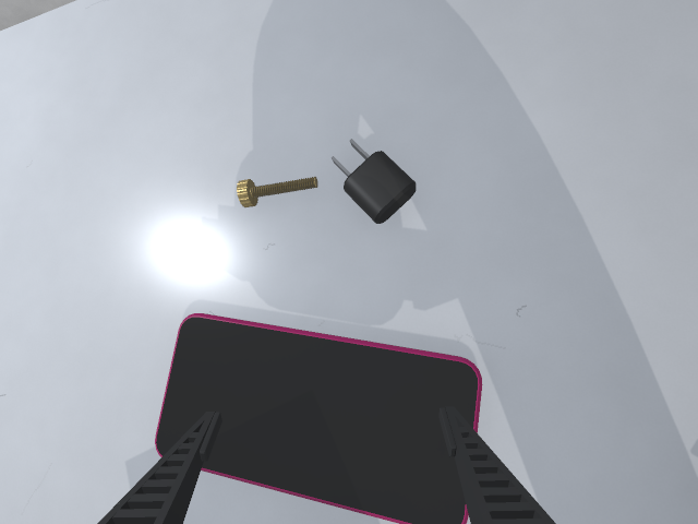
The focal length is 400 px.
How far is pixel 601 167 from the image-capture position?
184 mm

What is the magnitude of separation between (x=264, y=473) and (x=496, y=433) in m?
0.11

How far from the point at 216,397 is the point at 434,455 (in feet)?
0.34

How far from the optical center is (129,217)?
0.23 m

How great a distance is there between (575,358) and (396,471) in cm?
9.1

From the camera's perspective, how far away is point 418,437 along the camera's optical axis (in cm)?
17.2

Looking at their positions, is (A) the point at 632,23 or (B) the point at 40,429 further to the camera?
(B) the point at 40,429

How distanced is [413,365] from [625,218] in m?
0.12

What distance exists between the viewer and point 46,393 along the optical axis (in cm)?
22.2

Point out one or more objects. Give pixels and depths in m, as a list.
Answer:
- plug (377, 185): 0.187 m
- phone (323, 416): 0.181 m
- bolt (253, 192): 0.207 m

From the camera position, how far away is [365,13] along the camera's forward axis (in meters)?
0.22

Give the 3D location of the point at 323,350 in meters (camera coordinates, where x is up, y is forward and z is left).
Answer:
(-0.042, 0.186, 0.012)

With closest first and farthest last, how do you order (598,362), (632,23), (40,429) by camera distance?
(598,362)
(632,23)
(40,429)

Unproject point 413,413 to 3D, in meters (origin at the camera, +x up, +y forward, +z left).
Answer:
(-0.066, 0.174, -0.028)

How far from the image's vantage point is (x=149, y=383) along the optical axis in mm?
210

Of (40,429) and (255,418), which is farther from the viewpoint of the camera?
(40,429)

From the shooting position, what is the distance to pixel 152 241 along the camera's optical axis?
22.5 cm

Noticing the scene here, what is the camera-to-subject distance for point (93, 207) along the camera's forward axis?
0.24m
